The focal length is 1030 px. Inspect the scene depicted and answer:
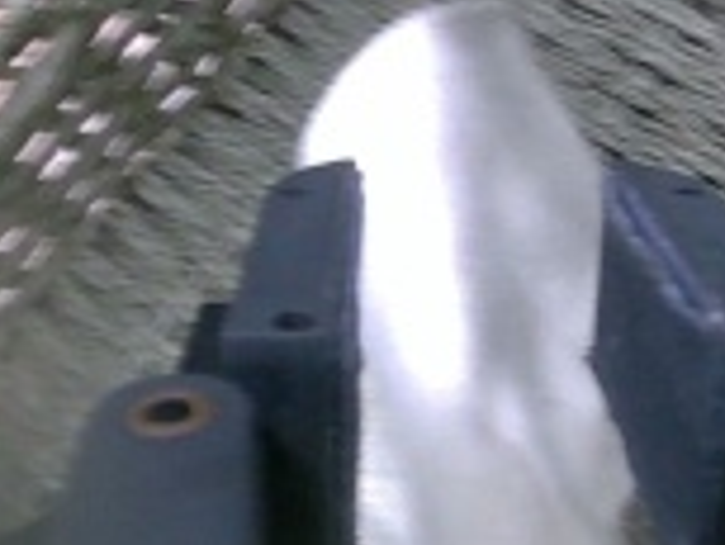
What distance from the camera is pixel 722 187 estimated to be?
198mm

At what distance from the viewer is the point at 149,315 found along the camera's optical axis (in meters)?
0.217

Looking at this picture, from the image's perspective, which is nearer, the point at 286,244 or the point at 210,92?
the point at 286,244

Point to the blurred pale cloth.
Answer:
(466,400)

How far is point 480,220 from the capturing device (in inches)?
7.37

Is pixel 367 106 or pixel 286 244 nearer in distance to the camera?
pixel 286 244

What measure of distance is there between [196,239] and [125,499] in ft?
0.514

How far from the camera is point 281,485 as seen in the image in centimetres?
7.9

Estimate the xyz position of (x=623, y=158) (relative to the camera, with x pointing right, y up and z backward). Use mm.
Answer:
(53, 23, -205)

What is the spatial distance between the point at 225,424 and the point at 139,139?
0.505ft

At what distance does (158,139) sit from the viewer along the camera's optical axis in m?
0.223

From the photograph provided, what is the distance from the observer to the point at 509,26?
0.709 ft

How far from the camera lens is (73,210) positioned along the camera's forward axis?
0.213 metres

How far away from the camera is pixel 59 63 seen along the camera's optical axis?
183mm

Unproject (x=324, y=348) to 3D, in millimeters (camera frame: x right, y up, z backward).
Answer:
(-3, -5, -76)

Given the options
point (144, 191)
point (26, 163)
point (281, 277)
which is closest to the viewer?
point (281, 277)

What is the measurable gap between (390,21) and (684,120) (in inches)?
2.67

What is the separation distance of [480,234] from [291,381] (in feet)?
0.374
